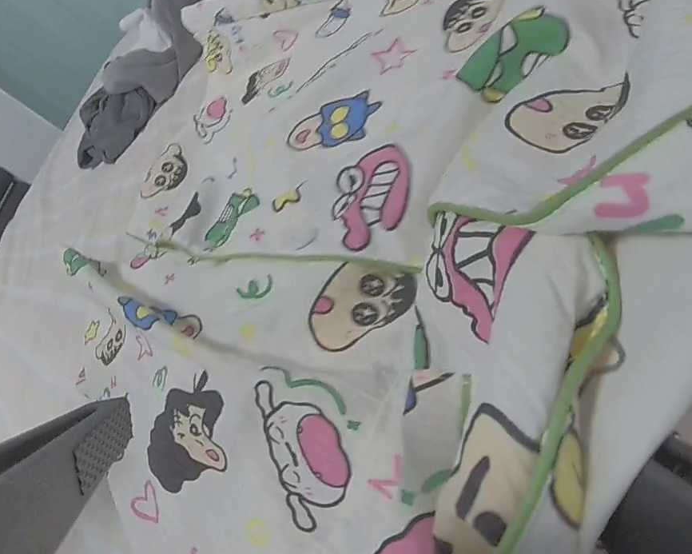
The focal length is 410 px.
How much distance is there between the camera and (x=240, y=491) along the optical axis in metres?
0.166

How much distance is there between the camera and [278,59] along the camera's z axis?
0.317 meters

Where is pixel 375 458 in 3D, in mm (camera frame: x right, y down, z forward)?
(11, 65, 147)

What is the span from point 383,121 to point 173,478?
8.14 inches

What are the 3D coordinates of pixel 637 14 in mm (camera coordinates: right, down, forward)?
(130, -106, 135)

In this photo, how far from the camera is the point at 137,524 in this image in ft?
0.634

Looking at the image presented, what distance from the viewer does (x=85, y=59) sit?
174.1 centimetres

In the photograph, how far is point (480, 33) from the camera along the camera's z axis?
187mm

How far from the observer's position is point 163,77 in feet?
1.593

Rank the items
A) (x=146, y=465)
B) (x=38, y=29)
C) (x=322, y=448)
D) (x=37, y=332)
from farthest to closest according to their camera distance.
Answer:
(x=38, y=29)
(x=37, y=332)
(x=146, y=465)
(x=322, y=448)

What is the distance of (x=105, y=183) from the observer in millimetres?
496

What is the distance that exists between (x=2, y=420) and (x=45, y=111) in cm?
265.2

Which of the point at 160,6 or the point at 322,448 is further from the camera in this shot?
the point at 160,6

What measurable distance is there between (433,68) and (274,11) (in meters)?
0.187

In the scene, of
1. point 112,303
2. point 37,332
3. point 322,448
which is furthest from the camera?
point 37,332

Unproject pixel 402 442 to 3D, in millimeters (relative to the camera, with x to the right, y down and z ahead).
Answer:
(20, 58, 143)

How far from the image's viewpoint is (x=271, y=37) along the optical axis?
1.038 ft

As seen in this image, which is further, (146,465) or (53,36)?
(53,36)

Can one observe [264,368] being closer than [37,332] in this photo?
Yes

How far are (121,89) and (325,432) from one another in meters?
0.531

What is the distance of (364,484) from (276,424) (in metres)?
0.042

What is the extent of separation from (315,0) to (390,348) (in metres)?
0.280

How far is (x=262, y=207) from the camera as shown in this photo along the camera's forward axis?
21.7 cm
